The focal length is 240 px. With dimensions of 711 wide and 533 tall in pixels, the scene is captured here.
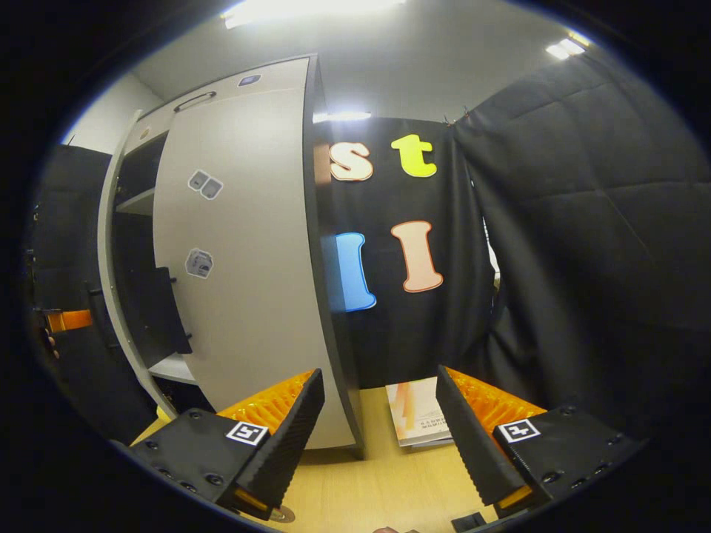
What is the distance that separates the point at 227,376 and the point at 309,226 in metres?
0.32

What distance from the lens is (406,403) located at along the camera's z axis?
555 millimetres

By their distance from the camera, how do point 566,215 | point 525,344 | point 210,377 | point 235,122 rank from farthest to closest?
point 525,344
point 566,215
point 210,377
point 235,122

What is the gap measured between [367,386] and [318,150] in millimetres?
955

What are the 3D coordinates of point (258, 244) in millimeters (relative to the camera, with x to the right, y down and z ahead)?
(-138, -35, 312)

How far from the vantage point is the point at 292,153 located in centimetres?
30.3

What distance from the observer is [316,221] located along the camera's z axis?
1.033ft

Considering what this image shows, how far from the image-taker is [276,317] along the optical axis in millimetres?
323

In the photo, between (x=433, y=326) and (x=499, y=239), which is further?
(x=433, y=326)

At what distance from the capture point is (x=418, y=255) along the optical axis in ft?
2.99

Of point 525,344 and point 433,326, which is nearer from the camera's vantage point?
point 525,344

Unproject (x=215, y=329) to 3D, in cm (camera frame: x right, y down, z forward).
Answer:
(-22.7, 11.2, 31.9)

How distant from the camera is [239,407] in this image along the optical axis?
0.09m

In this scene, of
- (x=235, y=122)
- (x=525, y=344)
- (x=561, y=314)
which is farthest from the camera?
(x=525, y=344)

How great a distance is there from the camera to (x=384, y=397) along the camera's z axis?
0.74 m

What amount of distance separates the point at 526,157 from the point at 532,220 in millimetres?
244

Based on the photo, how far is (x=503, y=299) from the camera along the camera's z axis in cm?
87.0

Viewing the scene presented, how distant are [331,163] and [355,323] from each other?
70.7cm

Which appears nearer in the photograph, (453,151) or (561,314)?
(561,314)

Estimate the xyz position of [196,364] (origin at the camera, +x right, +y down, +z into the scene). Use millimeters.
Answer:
(-296, 196, 323)

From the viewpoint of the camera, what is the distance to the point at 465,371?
92.6cm

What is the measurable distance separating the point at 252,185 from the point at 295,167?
0.226ft

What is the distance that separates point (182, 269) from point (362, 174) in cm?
78.2
